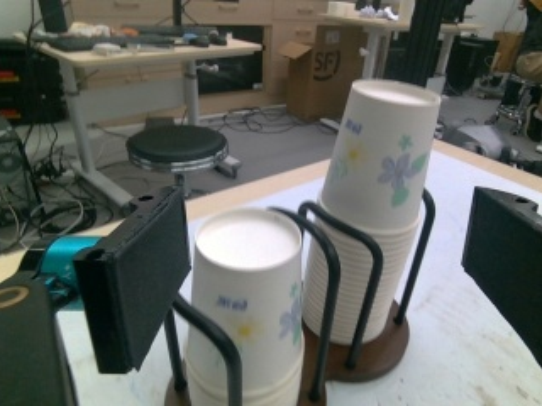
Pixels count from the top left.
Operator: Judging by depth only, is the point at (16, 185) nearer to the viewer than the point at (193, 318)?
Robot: No.
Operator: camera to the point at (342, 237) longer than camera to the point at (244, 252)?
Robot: Yes.
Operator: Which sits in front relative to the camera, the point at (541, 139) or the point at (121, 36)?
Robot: The point at (121, 36).
